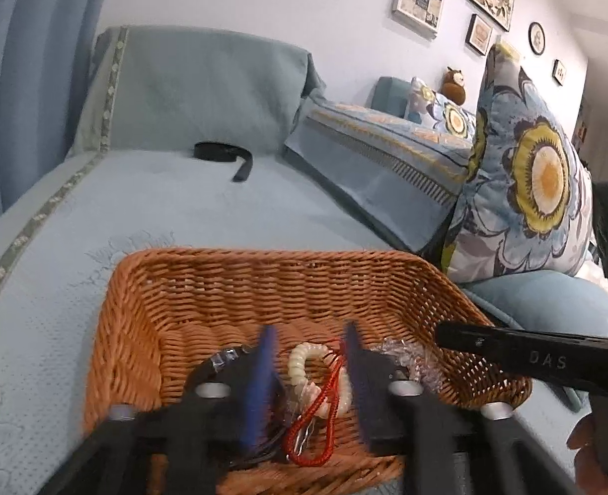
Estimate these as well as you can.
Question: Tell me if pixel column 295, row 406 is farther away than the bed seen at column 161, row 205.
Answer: no

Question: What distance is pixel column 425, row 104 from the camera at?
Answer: 1.103 meters

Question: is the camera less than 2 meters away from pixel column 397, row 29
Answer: yes

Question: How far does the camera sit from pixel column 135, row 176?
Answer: 0.577 meters

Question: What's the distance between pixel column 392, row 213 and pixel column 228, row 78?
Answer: 0.739 meters

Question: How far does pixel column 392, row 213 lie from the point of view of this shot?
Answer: 0.564 meters

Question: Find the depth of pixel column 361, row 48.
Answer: 1.158 meters

